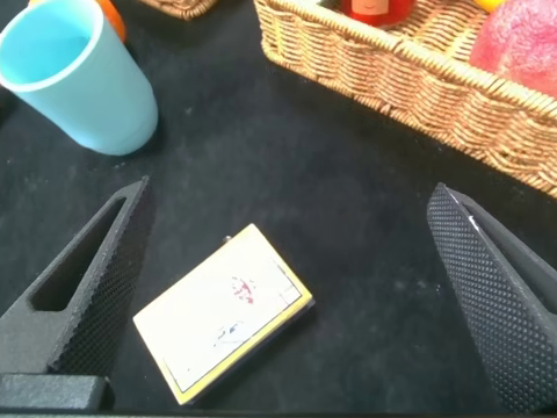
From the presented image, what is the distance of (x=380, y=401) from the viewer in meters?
0.21

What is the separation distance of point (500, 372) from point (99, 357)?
0.292 feet

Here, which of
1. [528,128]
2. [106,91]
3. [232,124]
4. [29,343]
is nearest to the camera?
[29,343]

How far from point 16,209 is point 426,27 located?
1.191ft

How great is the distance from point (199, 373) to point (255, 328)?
41 millimetres

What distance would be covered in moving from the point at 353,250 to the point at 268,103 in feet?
0.45

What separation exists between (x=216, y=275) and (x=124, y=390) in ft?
0.31

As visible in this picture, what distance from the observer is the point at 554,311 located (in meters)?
0.08

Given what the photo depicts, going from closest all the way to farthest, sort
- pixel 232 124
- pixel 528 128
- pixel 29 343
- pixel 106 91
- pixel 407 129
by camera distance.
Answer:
pixel 29 343 → pixel 528 128 → pixel 106 91 → pixel 407 129 → pixel 232 124

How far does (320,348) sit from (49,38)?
0.28m

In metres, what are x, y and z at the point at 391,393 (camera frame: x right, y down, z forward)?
(0.062, 0.101, 0.206)

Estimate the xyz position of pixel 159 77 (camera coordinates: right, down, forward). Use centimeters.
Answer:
(-10.7, -11.8, 33.4)

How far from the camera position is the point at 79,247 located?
3.59 inches

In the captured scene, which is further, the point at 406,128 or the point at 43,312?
the point at 406,128

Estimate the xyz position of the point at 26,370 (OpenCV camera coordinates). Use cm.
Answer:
(-4.4, 2.8, 6.3)

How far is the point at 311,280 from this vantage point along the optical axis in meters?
0.24

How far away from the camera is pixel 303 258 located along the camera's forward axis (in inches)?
9.68

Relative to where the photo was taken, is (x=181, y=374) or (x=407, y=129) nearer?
(x=181, y=374)

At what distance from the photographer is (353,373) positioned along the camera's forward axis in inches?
8.40

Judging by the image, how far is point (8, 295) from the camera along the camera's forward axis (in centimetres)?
27.5

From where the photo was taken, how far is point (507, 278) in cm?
8.4

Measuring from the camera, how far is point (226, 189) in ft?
0.91

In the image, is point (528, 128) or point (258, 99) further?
point (258, 99)
